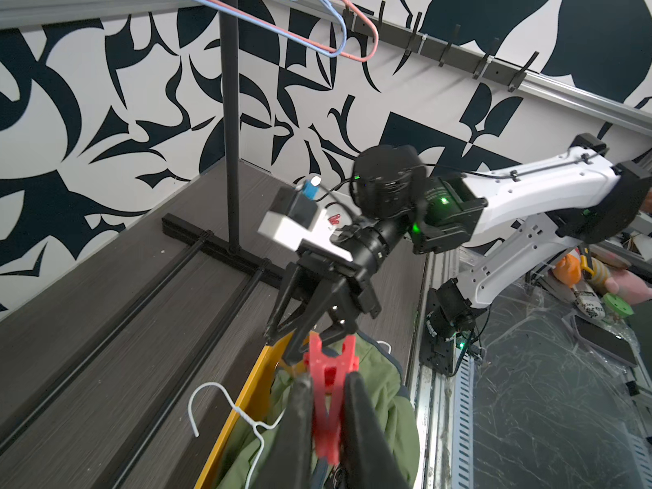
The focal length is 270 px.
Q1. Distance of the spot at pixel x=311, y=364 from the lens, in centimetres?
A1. 9.3

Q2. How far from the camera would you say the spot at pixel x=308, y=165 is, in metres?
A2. 0.889

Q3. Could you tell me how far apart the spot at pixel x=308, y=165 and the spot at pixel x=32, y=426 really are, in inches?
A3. 30.8

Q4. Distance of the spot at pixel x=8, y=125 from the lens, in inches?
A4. 15.8

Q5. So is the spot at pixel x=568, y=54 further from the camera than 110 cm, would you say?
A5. no

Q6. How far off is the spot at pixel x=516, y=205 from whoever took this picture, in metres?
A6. 0.327

